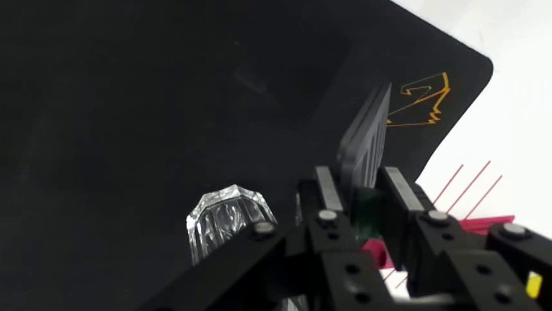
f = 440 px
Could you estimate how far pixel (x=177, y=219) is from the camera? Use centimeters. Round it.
32
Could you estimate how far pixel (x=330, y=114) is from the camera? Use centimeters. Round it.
30
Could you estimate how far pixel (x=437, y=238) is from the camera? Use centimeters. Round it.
12
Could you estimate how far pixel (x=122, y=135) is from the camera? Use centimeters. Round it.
26
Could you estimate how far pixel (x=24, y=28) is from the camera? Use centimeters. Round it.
21
